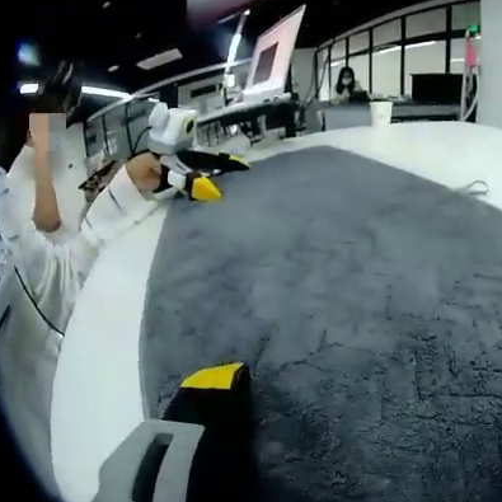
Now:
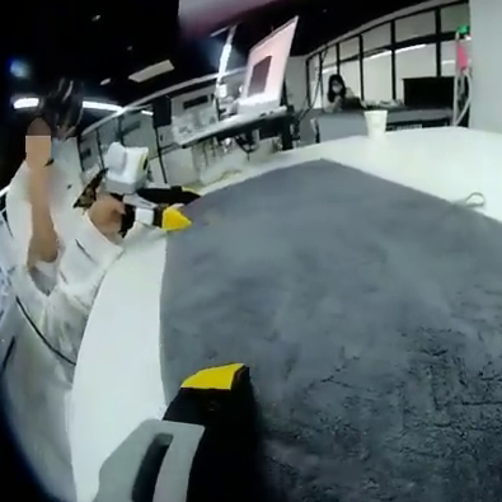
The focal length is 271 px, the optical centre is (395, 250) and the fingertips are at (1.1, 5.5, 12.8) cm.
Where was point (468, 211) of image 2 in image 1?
[470, 199]
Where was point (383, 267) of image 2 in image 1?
[374, 249]
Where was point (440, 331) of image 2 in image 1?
[430, 319]
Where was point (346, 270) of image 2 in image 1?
[336, 250]
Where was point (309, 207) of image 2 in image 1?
[307, 189]
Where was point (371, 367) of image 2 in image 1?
[351, 351]
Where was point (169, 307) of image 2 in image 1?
[156, 282]
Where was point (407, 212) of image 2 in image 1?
[406, 198]
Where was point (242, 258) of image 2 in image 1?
[233, 235]
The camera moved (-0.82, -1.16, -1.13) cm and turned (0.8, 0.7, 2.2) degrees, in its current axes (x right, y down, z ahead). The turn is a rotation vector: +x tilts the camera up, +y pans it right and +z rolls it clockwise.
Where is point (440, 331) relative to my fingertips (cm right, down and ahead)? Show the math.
In image 1: (430, 319)
Lens distortion: too large to triangulate
Estimated depth ~ 15.8 cm
Right of the camera ~ 2.7 cm
Down from the camera ~ 4.9 cm
Offset = (right, down, depth) - fingertips = (2.7, 4.9, 15.8) - (1.1, 5.5, 12.8) = (1.6, -0.6, 3.0) cm
Between the fingers? no
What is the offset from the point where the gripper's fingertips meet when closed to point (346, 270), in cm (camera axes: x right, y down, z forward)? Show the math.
In image 1: (336, 250)
Lens distortion: small
With the camera's turn undone = (336, 250) rotated by (-0.8, -0.7, -2.2) degrees = (333, 256)
Disparity in y = 256 - 270 = -14 px
Pixels from centre = 256 - 250 = 6 px
Depth = (focal length * move down - pixels from centre * move ahead) / disparity = (271 * (-1.16) - 6 * (-1.13)) / (-14) = (-314.36 - (-6.78)) / (-14) = -307.58 / (-14) = 22.0 cm
Right of the camera = (x - centre x) * depth / focal length = (346 - 395) * 22.0 / 271 = -4.0 cm
Down from the camera = (y - centre y) * depth / focal length = (270 - 250) * 22.0 / 271 = 1.6 cm
Offset = (right, down, depth) - fingertips = (-4.0, 1.6, 22.0) - (1.1, 5.5, 12.8) = (-5.1, -3.9, 9.2) cm
Between the fingers? no
